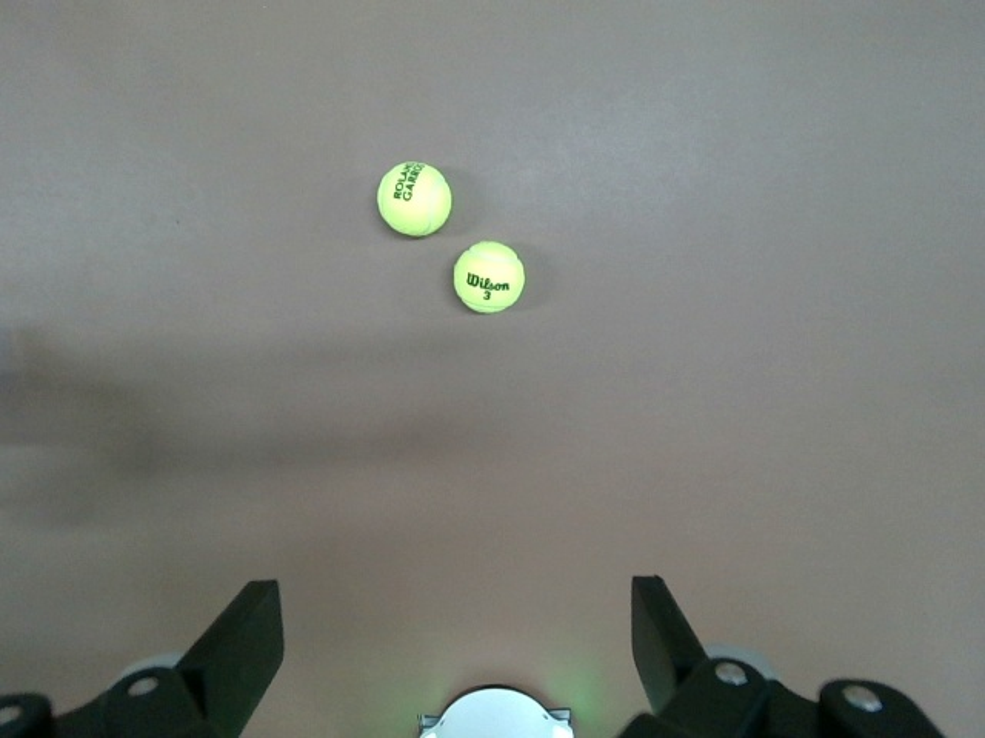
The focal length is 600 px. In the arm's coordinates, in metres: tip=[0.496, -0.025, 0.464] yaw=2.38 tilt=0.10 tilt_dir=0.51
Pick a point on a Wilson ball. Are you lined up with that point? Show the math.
Wilson ball: pixel (490, 277)
Going straight down, the gripper lands at: (494, 335)
Offset right in the image ≈ -0.001 m
Offset up in the image ≈ 0.064 m
Image right, in the arm's axes = (cos(yaw), sin(yaw)) = (cos(2.38), sin(2.38)) = (-0.724, 0.690)
Image up, in the arm's axes = (-sin(yaw), cos(yaw)) = (-0.690, -0.724)
Move = offset right × image right + offset up × image up = -0.001 × (-0.724, 0.690) + 0.064 × (-0.690, -0.724) = (-0.043, -0.047) m
Target = tip + move = (0.496, -0.025) + (-0.043, -0.047) = (0.453, -0.072) m
Length of the move = √((-0.043)² + (-0.047)²) = 0.064 m
Lined up (within 0.02 m)? 0.064 ≥ 0.02, so no
